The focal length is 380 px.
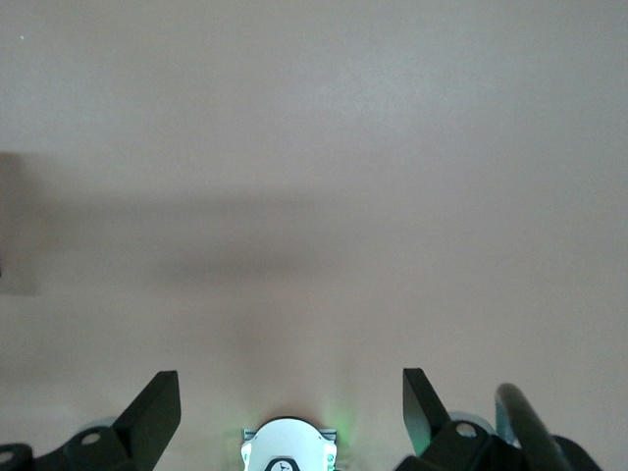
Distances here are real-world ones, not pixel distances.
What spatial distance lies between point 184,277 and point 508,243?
0.57 metres

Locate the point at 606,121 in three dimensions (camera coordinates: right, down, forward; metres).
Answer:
(0.454, -0.181, 0.588)

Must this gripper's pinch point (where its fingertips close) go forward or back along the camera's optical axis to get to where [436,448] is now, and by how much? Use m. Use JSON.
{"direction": "back", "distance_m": 0.065}

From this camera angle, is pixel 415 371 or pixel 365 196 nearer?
pixel 415 371

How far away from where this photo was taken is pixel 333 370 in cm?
72.1

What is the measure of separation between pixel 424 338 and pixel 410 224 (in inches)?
8.59

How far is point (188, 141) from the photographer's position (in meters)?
0.62

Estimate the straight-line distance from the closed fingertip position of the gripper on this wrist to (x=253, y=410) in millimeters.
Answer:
663

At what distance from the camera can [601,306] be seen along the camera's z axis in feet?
2.19

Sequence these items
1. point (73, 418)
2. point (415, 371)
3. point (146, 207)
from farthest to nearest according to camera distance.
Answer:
1. point (73, 418)
2. point (146, 207)
3. point (415, 371)

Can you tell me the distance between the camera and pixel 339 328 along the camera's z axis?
0.70m

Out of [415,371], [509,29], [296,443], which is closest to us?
[415,371]

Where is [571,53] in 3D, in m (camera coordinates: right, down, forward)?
(0.383, -0.275, 0.564)

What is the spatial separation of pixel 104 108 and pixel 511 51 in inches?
25.19

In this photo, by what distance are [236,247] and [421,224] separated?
0.32 m

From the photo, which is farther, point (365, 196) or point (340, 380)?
point (340, 380)

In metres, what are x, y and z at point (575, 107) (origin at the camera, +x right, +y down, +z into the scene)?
(0.402, -0.201, 0.584)

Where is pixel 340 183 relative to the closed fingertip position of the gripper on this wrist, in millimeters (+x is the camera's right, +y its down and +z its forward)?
(49, -149, 462)

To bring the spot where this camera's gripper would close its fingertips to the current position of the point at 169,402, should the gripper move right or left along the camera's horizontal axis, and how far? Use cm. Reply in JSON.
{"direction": "left", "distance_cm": 4.3}

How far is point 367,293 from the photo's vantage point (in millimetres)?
677

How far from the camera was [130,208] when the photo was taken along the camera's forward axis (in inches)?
25.53

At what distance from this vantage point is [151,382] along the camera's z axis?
0.14m

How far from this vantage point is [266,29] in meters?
0.57

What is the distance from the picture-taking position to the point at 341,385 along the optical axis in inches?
28.72

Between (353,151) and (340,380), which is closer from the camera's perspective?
(353,151)

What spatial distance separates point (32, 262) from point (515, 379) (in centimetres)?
91.9

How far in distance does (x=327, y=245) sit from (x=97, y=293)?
433 millimetres
